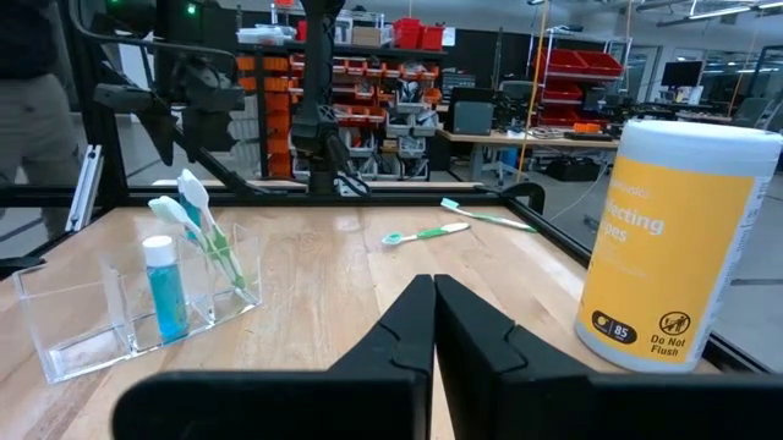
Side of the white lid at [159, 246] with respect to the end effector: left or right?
Left
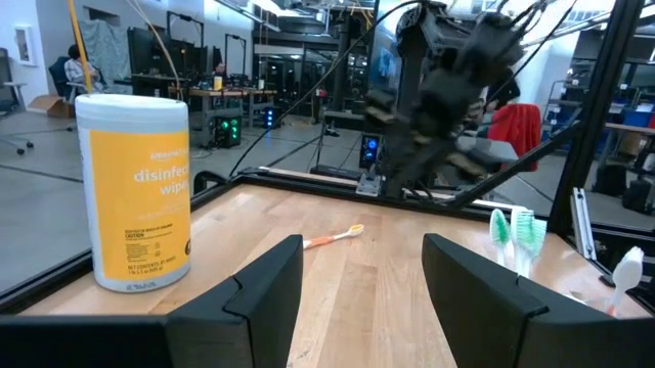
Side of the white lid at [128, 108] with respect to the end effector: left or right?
Left
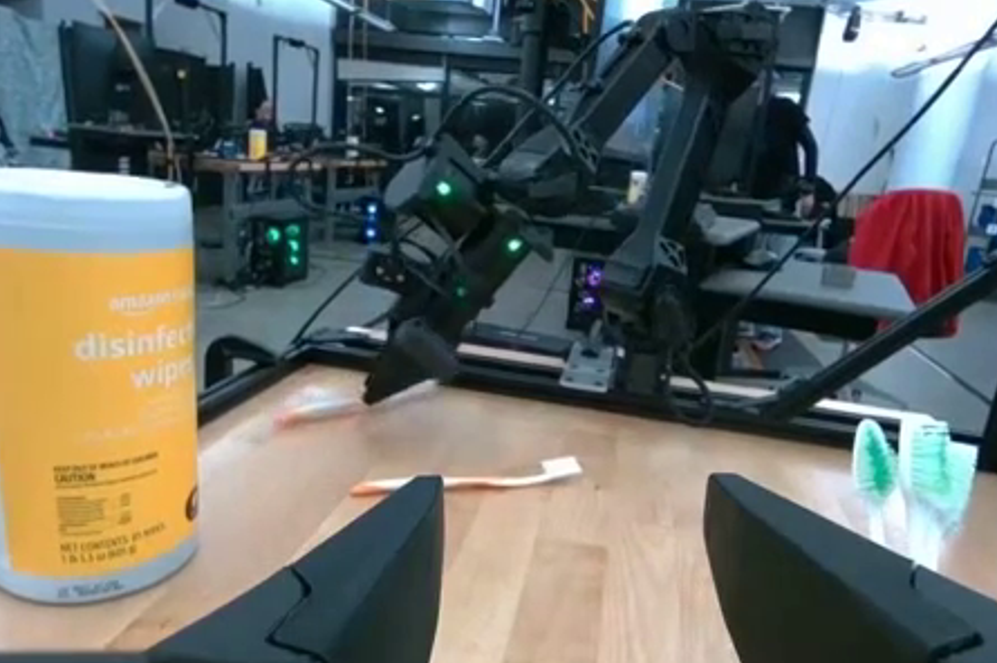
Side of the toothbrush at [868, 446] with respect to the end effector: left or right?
Right
